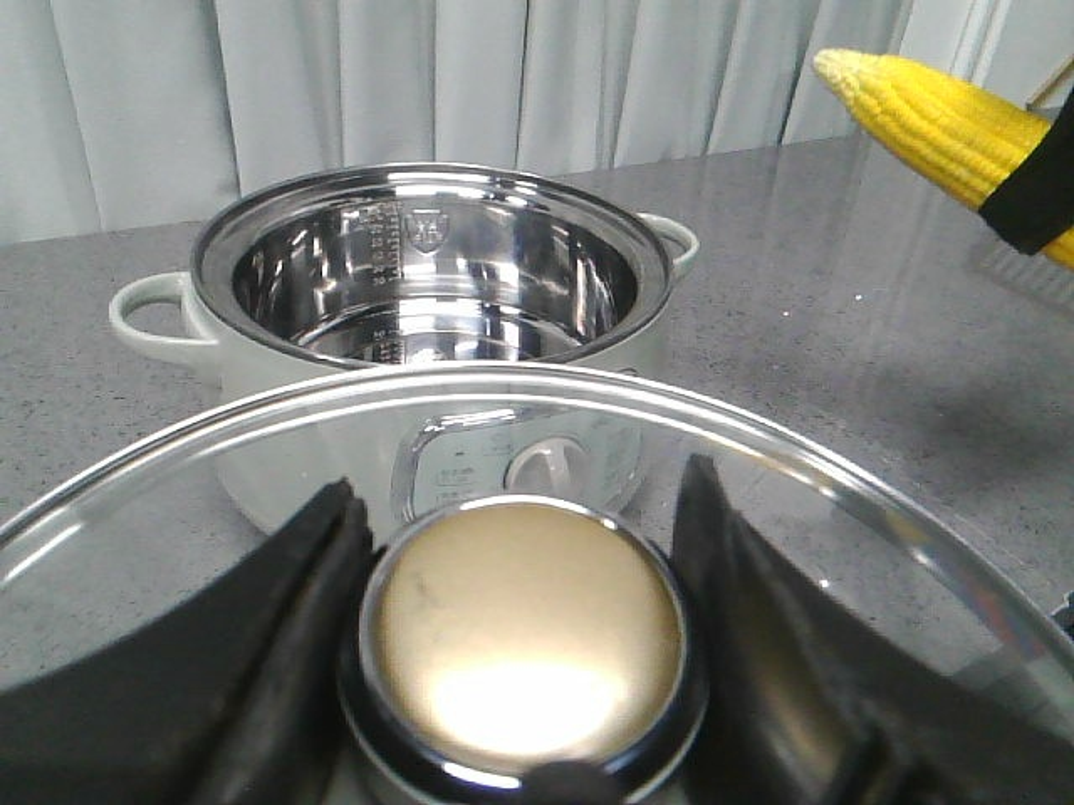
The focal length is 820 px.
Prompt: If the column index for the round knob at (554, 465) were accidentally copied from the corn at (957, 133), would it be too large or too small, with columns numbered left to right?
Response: too large

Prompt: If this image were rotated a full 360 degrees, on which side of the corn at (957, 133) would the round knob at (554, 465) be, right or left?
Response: left

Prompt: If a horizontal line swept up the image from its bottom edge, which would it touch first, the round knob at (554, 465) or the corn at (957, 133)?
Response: the round knob

